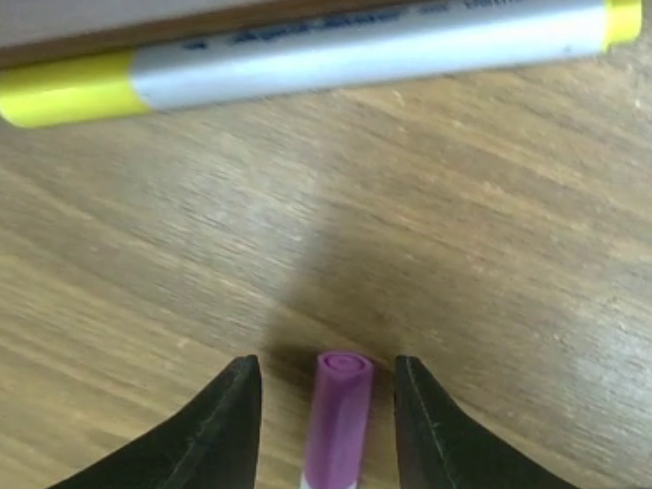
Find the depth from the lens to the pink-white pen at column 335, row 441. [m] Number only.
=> 0.154
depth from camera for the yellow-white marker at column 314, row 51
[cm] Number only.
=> 13.1
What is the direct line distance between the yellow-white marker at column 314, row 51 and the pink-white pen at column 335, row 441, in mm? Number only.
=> 82
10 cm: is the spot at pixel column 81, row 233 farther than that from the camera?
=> yes
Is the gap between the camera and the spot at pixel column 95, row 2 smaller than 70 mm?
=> no
